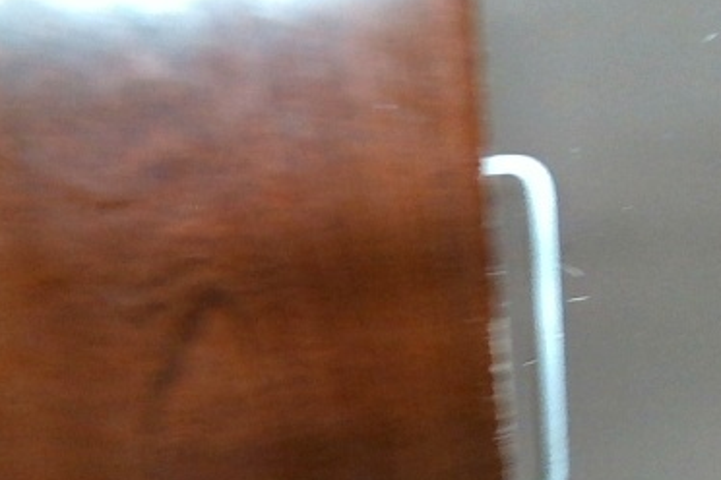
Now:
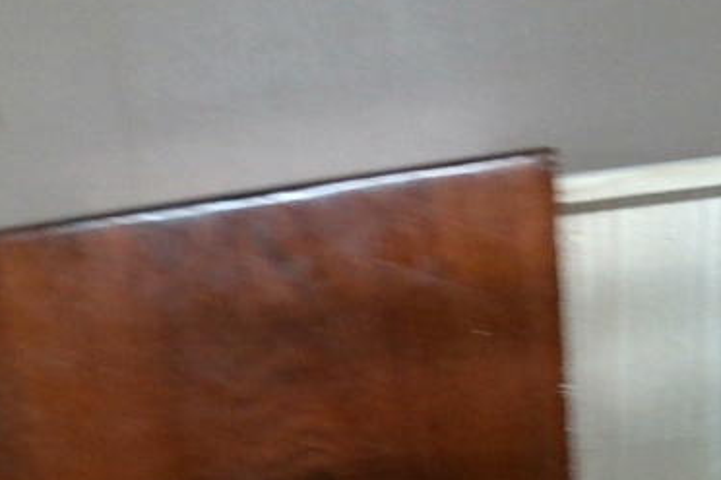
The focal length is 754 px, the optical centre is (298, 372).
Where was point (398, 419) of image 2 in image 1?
[294, 219]
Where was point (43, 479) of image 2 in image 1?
out of view
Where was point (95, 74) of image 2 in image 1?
out of view
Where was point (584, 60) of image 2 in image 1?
out of view
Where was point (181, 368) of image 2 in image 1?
[31, 168]
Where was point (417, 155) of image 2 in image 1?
out of view
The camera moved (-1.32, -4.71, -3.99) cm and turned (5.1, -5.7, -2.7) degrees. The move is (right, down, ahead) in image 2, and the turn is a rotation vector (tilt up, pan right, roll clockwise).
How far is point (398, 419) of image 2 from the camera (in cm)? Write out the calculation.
Match in image 1: (294, 219)
Lens distortion: small
Corrected for the turn = (294, 219) rotated by (-5.1, 5.7, 2.7) degrees = (374, 289)
Parallax in y = 289 - 419 = -130 px
Pixels from centre = 289 - 372 = -83 px
Depth = (focal length * move down - pixels from centre * move ahead) / parallax = (754 * (-4.71) - (-83) * (-3.99)) / (-130) = (-3551.34 - 331.17) / (-130) = -3882.51 / (-130) = 29.9 cm
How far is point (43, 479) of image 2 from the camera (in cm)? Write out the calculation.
Match in image 1: out of view, so can't triangulate
Estimated depth ~ 31.9 cm
